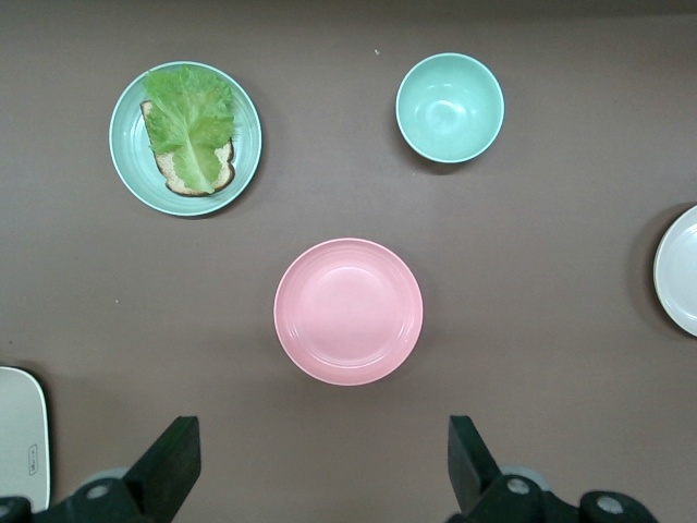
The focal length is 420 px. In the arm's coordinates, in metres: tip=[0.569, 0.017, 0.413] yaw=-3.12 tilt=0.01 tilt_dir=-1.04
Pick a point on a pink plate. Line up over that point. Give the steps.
Pink plate: at (346, 307)
Where the gripper would land: (346, 287)
Error right in the picture ≈ 0.000 m
Error up in the picture ≈ -0.028 m
Picture right, in the arm's axes = (cos(yaw), sin(yaw)) = (cos(-3.12), sin(-3.12)) = (-1.000, -0.022)
Picture up, in the arm's axes = (-sin(yaw), cos(yaw)) = (0.022, -1.000)
Move = error right × picture right + error up × picture up = 0.000 × (-1.000, -0.022) + (-0.028) × (0.022, -1.000) = (-0.001, 0.028) m
New position = tip + move = (0.569, 0.017) + (-0.001, 0.028) = (0.568, 0.045) m
Distance to move = √((-0.001)² + 0.028²) = 0.028 m
Lined up before the move (within 0.02 m)? 0.028 ≥ 0.02, so no
